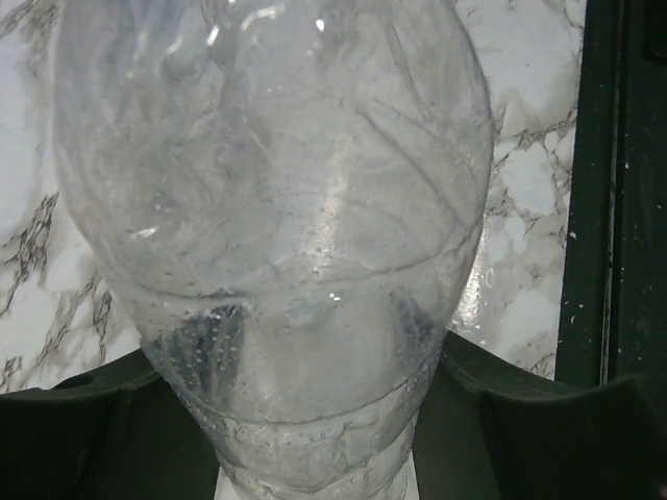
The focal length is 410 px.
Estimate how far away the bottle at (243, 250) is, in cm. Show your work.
Physical size: about 28.3 cm
Edges: (94, 250), (475, 250)
Size in pixels = 475 - 94 = 381 px
Distance from the camera = focal length * physical size / size in pixels = 410 * 28.3 / 381 = 30.5 cm
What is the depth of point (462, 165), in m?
0.317
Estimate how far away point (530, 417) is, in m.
0.045
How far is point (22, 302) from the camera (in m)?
0.286
